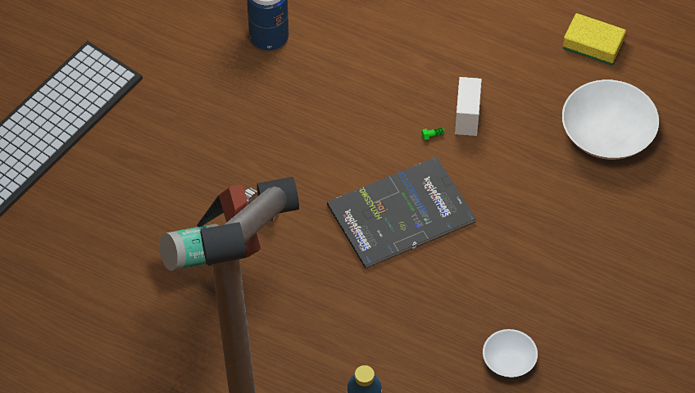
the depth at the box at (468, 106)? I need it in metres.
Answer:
Roughly 3.65 metres from the viewpoint.
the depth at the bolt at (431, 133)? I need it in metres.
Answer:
Roughly 3.68 metres from the viewpoint.
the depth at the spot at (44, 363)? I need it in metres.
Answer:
Roughly 3.43 metres from the viewpoint.
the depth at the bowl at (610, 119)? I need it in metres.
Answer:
Roughly 3.71 metres from the viewpoint.
